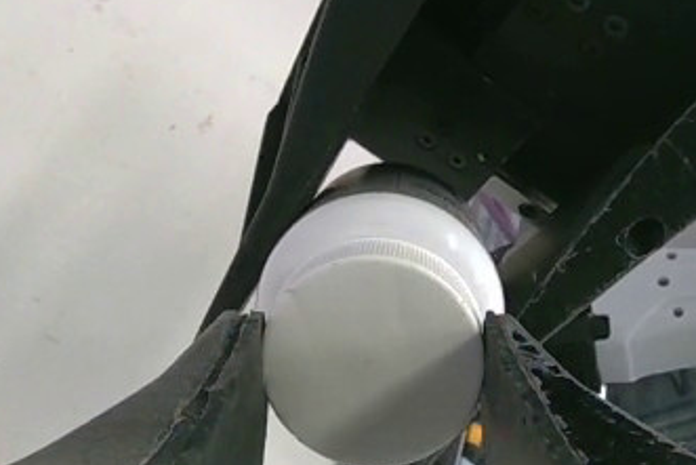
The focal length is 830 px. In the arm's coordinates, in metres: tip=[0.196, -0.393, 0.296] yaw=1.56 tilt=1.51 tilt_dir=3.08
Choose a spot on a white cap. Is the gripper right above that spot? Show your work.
White cap: pixel (379, 291)
Spot straight below the gripper: (377, 331)
Offset right in the image ~ -0.008 m
Offset up in the image ~ 0.001 m
Image right, in the arm's axes = (cos(yaw), sin(yaw)) = (cos(1.56), sin(1.56)) = (0.011, 1.000)
Image up, in the arm's axes = (-sin(yaw), cos(yaw)) = (-1.000, 0.011)
Move = offset right * image right + offset up * image up = -0.008 * (0.011, 1.000) + 0.001 * (-1.000, 0.011) = (-0.001, -0.008) m
Goal = tip + move = (0.196, -0.393) + (-0.001, -0.008) = (0.195, -0.401) m
Distance to move = sqrt((-0.001)**2 + (-0.008)**2) = 0.008 m
Lined up (within 0.02 m)? 0.008 < 0.02, so yes
